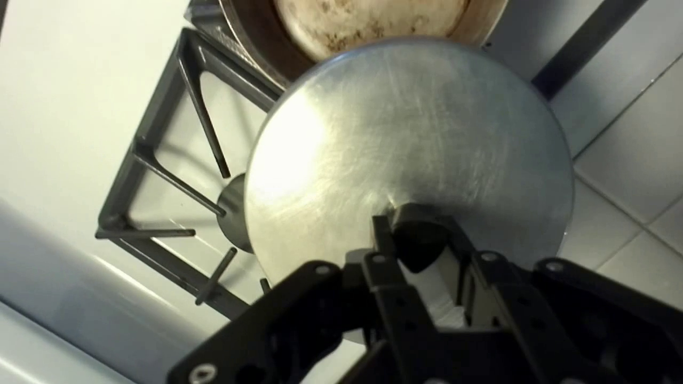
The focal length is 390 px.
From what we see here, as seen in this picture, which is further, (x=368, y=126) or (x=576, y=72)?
(x=576, y=72)

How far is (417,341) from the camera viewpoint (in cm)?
8.3

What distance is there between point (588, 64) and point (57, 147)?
0.465 meters

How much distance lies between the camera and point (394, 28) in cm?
29.1

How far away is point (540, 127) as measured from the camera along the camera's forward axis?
17.4 centimetres

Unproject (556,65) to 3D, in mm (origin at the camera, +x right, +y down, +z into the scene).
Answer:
(156, -95, 288)

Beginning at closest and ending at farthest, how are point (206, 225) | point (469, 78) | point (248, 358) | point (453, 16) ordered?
point (248, 358)
point (469, 78)
point (453, 16)
point (206, 225)

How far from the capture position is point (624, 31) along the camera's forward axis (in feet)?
0.882

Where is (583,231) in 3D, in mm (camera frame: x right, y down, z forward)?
(196, 30, 321)

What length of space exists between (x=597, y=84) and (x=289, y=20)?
23.2 centimetres

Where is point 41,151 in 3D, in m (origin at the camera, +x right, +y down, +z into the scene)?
(-0.296, -0.042, 0.382)

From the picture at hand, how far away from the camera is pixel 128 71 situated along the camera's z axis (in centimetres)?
33.7

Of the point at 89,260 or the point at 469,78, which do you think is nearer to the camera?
the point at 469,78

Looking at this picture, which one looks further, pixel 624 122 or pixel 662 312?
pixel 624 122

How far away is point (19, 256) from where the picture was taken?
17.11 inches

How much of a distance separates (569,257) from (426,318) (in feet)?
0.966

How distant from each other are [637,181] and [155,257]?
0.444m

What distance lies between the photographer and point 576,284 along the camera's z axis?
0.111 m

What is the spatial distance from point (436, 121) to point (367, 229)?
6.0 centimetres

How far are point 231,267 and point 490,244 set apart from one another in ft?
0.979

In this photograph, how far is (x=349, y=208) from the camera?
0.614 feet

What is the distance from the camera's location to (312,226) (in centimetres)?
19.1

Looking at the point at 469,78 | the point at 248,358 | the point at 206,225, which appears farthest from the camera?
the point at 206,225
